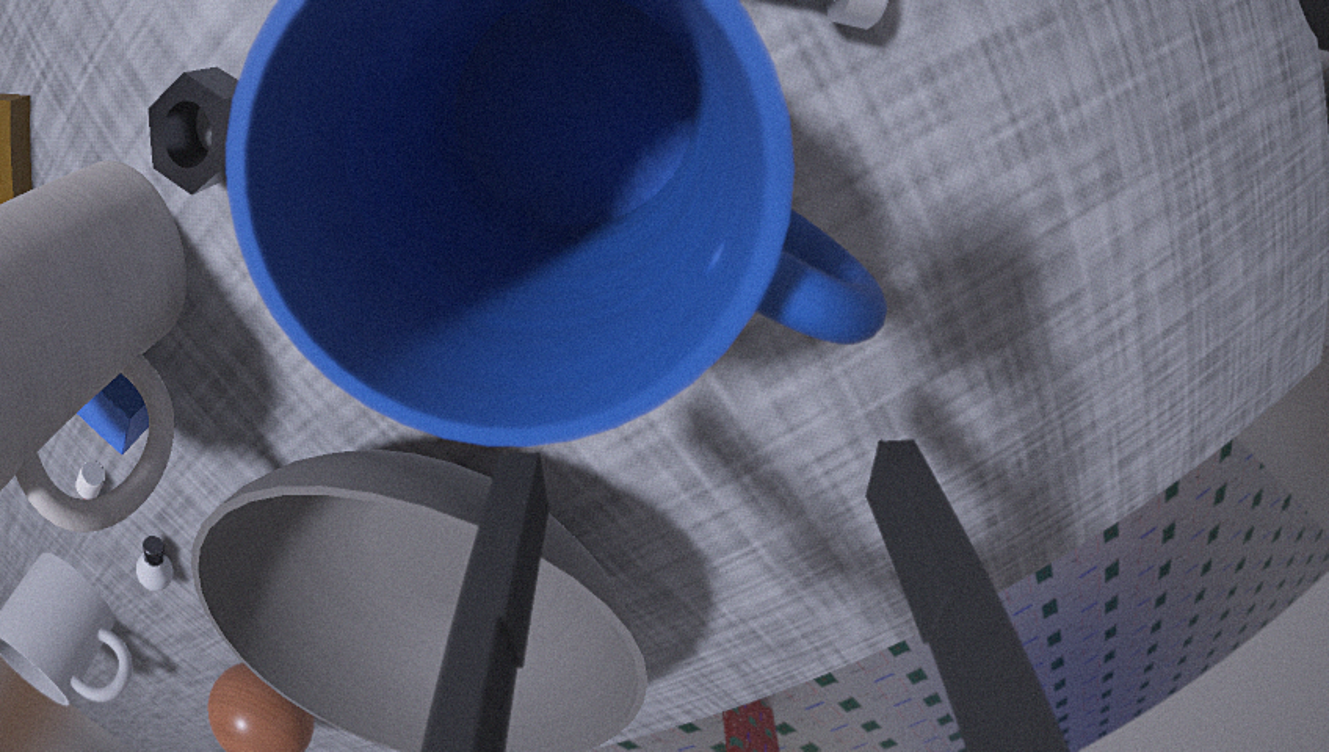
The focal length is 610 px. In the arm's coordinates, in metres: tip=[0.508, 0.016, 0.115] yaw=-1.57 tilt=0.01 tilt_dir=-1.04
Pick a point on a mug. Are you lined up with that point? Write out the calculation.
Mug: at (525, 206)
Where the gripper would land: (685, 307)
Gap right in the picture: about -0.044 m
Gap up in the picture: about 0.034 m
Picture right, in the arm's axes = (cos(yaw), sin(yaw)) = (cos(-1.57), sin(-1.57)) = (0.001, -1.000)
Picture up, in the arm's axes = (-sin(yaw), cos(yaw)) = (1.000, 0.001)
Move = gap right * picture right + gap up * picture up = -0.044 * (0.001, -1.000) + 0.034 * (1.000, 0.001) = (0.034, 0.044) m
New position = tip + move = (0.508, 0.016) + (0.034, 0.044) = (0.542, 0.060) m
Distance to move = sqrt(0.034^2 + 0.044^2) = 0.056 m
Lined up (within 0.02 m)? 0.056 >= 0.02, so no
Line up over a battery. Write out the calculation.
Battery: at (90, 480)
Where the gripper would land: (685, 307)
Gap right in the picture: about -0.285 m
Gap up in the picture: about -0.066 m
Picture right, in the arm's axes = (cos(yaw), sin(yaw)) = (cos(-1.57), sin(-1.57)) = (0.001, -1.000)
Picture up, in the arm's axes = (-sin(yaw), cos(yaw)) = (1.000, 0.001)
Move = gap right * picture right + gap up * picture up = -0.285 * (0.001, -1.000) + (-0.066) * (1.000, 0.001) = (-0.066, 0.285) m
New position = tip + move = (0.508, 0.016) + (-0.066, 0.285) = (0.442, 0.301) m
Distance to move = sqrt((-0.066)^2 + 0.285^2) = 0.293 m
Lined up before moving (within 0.02 m)? 0.293 >= 0.02, so no
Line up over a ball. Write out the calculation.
Ball: at (256, 715)
Where the gripper would land: (685, 307)
Gap right in the picture: about -0.229 m
Gap up in the picture: about -0.199 m
Picture right, in the arm's axes = (cos(yaw), sin(yaw)) = (cos(-1.57), sin(-1.57)) = (0.001, -1.000)
Picture up, in the arm's axes = (-sin(yaw), cos(yaw)) = (1.000, 0.001)
Move = gap right * picture right + gap up * picture up = -0.229 * (0.001, -1.000) + (-0.199) * (1.000, 0.001) = (-0.199, 0.229) m
New position = tip + move = (0.508, 0.016) + (-0.199, 0.229) = (0.309, 0.245) m
Distance to move = sqrt((-0.199)^2 + 0.229^2) = 0.303 m
Lined up before moving (within 0.02 m)? 0.303 >= 0.02, so no
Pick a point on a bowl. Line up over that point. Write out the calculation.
Bowl: at (392, 596)
Where the gripper would land: (685, 307)
Gap right in the picture: about -0.128 m
Gap up in the picture: about -0.129 m
Picture right, in the arm's axes = (cos(yaw), sin(yaw)) = (cos(-1.57), sin(-1.57)) = (0.001, -1.000)
Picture up, in the arm's axes = (-sin(yaw), cos(yaw)) = (1.000, 0.001)
Move = gap right * picture right + gap up * picture up = -0.128 * (0.001, -1.000) + (-0.129) * (1.000, 0.001) = (-0.129, 0.128) m
New position = tip + move = (0.508, 0.016) + (-0.129, 0.128) = (0.379, 0.144) m
Distance to move = sqrt((-0.129)^2 + 0.128^2) = 0.182 m
Lined up before moving (within 0.02 m)? 0.182 >= 0.02, so no
